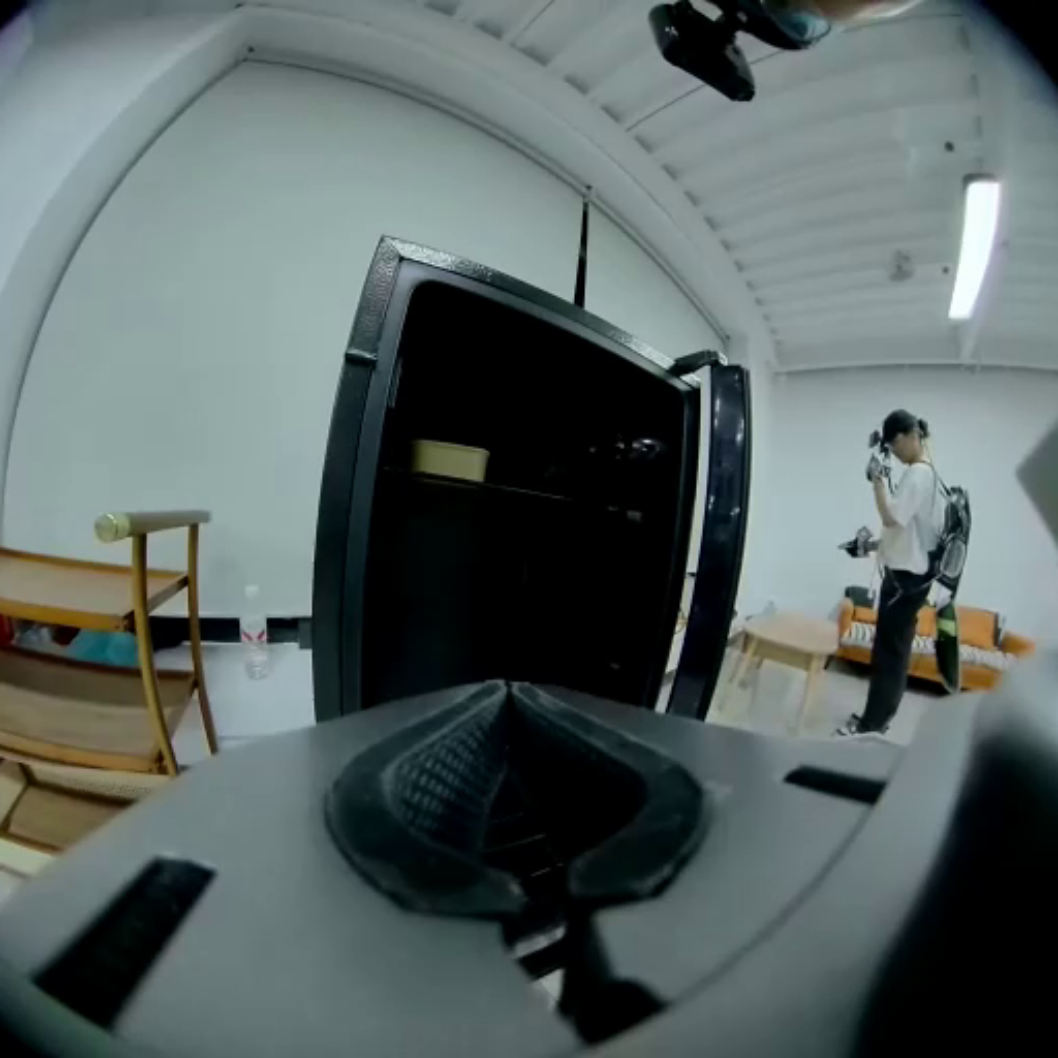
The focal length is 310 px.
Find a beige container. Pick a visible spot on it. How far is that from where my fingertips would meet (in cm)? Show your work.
Where the fingertips would meet: at (528, 672), depth ~ 11.0 cm
Beige container: at (434, 457), depth ~ 36.3 cm
Ahead = object depth - fingertip depth = 36.3 - 11.0 = 25.3 cm
Right of the fingertips ~ -9.4 cm
Down from the fingertips ~ -13.9 cm
Total distance = sqrt(ahead**2 + right**2 + down**2) = sqrt(25.3**2 + (-9.4)**2 + (-13.9)**2) = 30.4 cm
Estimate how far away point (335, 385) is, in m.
0.736
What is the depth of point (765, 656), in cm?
121.4
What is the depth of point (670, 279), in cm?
161.0
